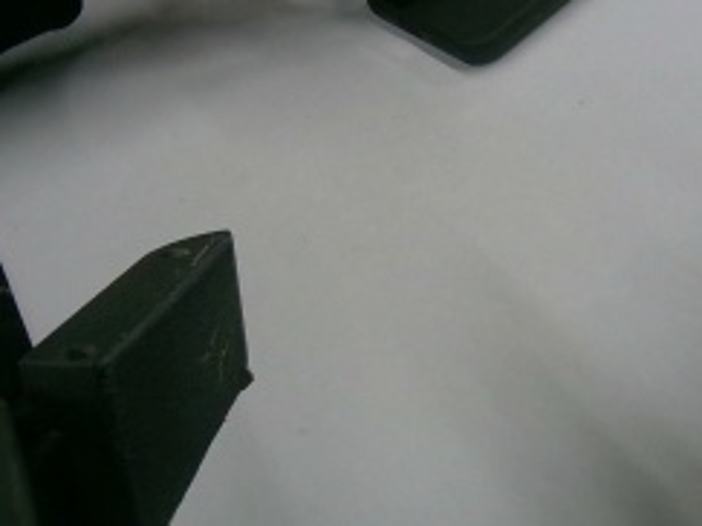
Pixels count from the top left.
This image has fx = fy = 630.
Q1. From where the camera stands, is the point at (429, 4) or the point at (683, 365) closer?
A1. The point at (683, 365).

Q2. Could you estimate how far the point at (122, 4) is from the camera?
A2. ~35.8cm.

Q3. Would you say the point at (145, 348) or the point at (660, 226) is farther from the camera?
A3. The point at (660, 226).

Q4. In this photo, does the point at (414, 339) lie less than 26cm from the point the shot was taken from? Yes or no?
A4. Yes.

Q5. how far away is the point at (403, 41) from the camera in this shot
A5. ~26.0cm.

